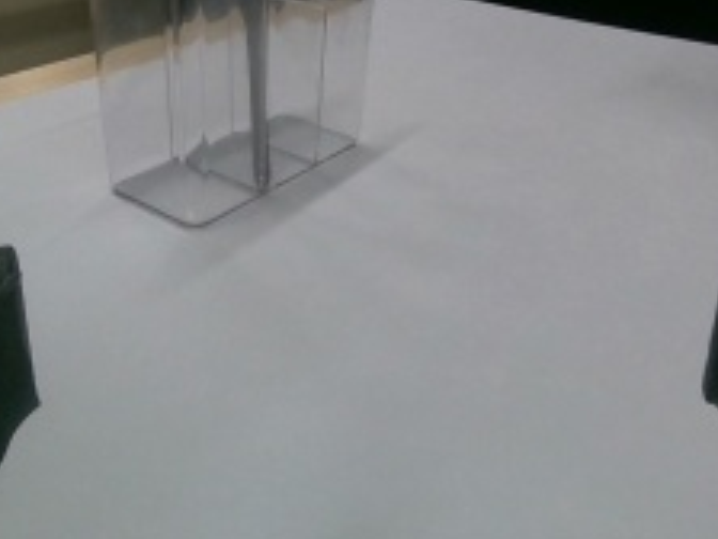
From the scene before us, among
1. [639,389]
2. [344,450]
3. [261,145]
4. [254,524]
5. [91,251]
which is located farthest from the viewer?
[261,145]

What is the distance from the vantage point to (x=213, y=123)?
268 mm

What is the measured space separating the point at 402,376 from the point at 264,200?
0.404 ft

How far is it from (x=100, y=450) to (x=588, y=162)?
0.291m

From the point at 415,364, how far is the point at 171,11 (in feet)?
0.493

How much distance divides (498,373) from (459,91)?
0.266 metres

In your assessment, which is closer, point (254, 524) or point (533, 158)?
point (254, 524)

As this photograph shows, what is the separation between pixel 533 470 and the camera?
20.5cm

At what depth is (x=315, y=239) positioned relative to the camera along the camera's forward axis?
29.4 centimetres

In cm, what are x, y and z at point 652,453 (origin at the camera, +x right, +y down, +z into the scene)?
(8.5, 5.3, 21.5)

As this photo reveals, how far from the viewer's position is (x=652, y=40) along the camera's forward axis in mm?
590

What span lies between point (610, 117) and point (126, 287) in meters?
0.321

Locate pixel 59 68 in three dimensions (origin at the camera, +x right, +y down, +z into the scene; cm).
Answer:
(-22.9, -15.3, 50.5)

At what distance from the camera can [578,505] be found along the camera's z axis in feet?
0.645

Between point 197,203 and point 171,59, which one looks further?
point 197,203

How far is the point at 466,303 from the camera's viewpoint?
0.873 ft

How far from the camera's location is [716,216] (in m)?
0.343

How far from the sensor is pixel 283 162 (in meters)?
0.321

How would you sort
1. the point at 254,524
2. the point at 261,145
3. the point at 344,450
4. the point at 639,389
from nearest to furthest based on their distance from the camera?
the point at 254,524
the point at 344,450
the point at 639,389
the point at 261,145

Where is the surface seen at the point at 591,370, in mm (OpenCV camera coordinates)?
(77, 33, 243)

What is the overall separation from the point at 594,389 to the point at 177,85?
0.182m

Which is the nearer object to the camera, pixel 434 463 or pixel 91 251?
pixel 434 463

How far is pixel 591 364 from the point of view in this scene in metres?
0.245
